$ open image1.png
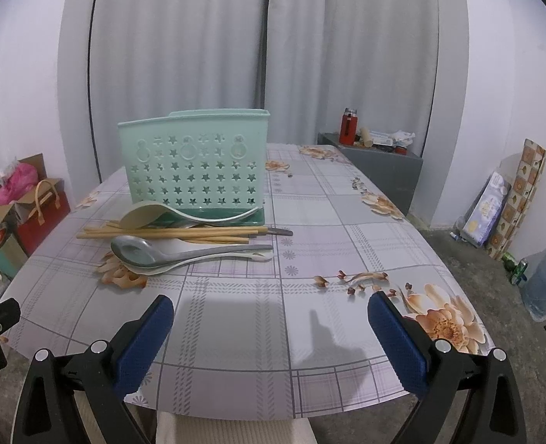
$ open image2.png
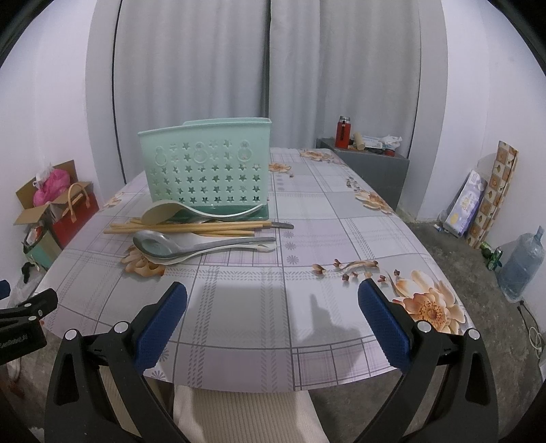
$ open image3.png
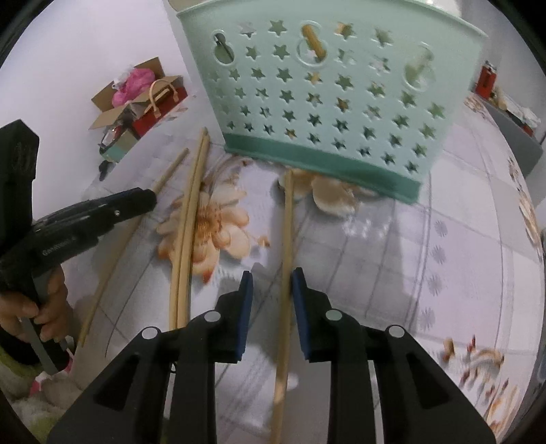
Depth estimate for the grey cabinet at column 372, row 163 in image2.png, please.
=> I'd say 109.0cm.
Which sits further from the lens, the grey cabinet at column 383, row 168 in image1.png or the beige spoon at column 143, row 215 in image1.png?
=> The grey cabinet, it's more distant.
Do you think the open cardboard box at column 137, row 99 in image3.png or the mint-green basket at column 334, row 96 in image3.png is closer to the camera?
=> The mint-green basket is nearer.
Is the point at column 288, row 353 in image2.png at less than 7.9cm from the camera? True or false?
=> False
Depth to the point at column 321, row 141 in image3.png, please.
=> Roughly 14.1cm from the viewpoint.
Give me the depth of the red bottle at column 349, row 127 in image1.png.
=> About 108.5cm.
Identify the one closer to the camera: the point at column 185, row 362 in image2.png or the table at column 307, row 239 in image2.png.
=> Looks like the point at column 185, row 362 in image2.png.
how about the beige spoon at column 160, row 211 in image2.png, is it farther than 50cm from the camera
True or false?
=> False
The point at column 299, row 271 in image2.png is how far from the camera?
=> Approximately 23.0cm.
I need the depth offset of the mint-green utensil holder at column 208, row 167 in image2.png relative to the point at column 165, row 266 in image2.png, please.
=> Around 3.9cm, I think.
